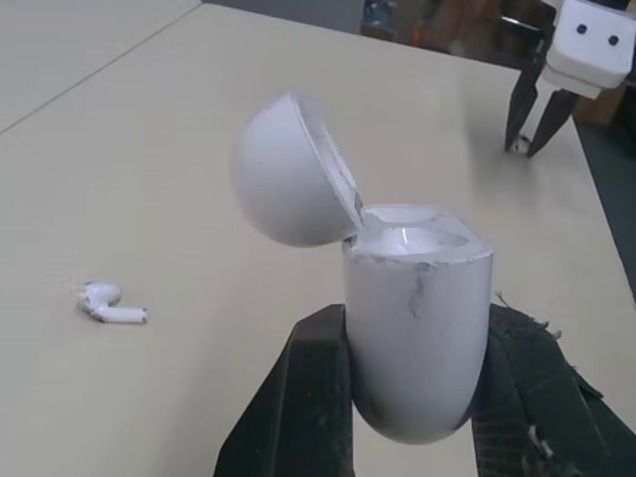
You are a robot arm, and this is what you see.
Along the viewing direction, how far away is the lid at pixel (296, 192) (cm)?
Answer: 7.3
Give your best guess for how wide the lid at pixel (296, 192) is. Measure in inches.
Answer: 0.6
